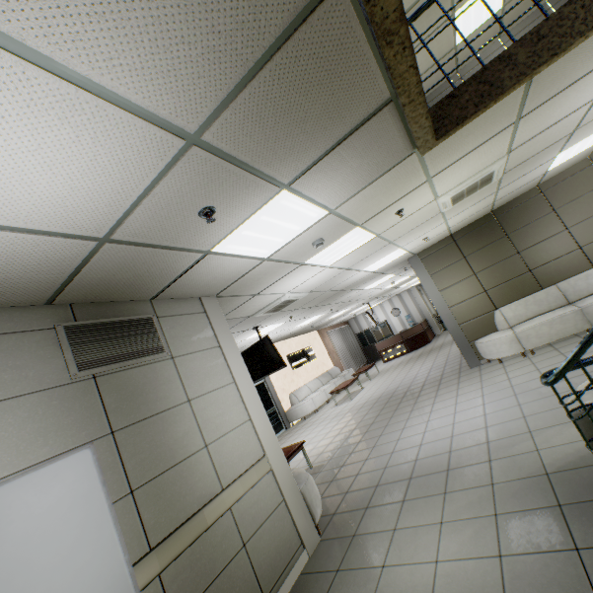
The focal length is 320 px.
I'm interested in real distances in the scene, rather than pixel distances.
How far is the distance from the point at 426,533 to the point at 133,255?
145 inches

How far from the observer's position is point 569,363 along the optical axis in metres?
2.46

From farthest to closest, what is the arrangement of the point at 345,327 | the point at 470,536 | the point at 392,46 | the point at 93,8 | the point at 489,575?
the point at 345,327 > the point at 470,536 > the point at 489,575 > the point at 392,46 > the point at 93,8

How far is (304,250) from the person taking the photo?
14.0ft

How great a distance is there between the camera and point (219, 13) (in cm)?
125

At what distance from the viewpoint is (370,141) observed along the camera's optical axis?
2.57 meters

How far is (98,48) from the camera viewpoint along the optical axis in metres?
1.17

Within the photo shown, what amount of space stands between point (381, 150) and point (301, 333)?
12780mm

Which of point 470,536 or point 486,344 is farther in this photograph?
point 486,344

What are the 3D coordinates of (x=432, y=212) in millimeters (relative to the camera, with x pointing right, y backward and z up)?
(2325, -5484, 1432)

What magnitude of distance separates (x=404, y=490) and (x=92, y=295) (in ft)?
13.7

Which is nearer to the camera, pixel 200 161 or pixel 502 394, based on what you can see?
pixel 200 161

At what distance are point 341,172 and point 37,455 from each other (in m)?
3.16

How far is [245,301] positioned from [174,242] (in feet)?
9.07

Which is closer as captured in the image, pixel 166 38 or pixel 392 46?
pixel 166 38

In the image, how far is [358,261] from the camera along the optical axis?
648 centimetres

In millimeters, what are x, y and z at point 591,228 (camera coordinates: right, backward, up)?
(6418, -7045, 1477)

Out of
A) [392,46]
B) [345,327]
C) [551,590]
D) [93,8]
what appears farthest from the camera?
[345,327]

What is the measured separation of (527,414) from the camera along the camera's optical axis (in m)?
4.41

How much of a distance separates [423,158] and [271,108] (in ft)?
7.04

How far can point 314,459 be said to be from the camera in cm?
682

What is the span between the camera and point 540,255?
24.5 ft

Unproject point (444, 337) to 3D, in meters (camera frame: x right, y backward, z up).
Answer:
(7.73, -16.66, -2.18)
